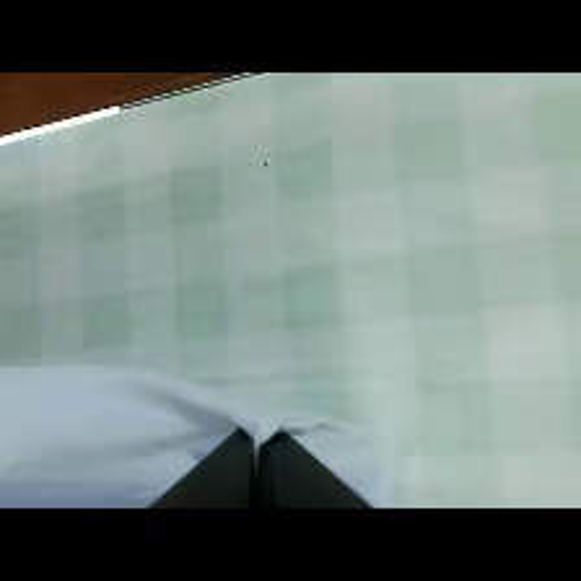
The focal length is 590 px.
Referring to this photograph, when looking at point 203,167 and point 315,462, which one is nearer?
point 315,462

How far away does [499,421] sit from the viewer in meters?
0.33

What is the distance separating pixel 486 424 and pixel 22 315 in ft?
1.11

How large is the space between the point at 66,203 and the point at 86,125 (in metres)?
0.06

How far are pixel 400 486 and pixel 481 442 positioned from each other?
0.172 ft

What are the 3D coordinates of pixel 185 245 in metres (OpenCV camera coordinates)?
(-0.046, -0.054, 0.413)

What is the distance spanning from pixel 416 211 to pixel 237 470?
0.825ft

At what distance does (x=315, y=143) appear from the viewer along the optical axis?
15.08 inches

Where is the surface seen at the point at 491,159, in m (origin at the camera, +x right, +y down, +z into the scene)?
(0.138, -0.094, 0.344)

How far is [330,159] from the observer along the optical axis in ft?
1.24

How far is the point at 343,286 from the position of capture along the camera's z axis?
1.211ft

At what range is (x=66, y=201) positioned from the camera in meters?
0.45

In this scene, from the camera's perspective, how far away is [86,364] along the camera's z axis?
0.43 metres

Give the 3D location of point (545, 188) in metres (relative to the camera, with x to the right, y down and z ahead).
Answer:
(0.163, -0.075, 0.331)

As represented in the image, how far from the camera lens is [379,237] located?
1.193 ft

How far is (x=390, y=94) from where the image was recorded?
367mm

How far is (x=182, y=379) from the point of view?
405mm

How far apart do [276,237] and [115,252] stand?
0.406 ft

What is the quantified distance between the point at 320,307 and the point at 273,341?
3.8 cm
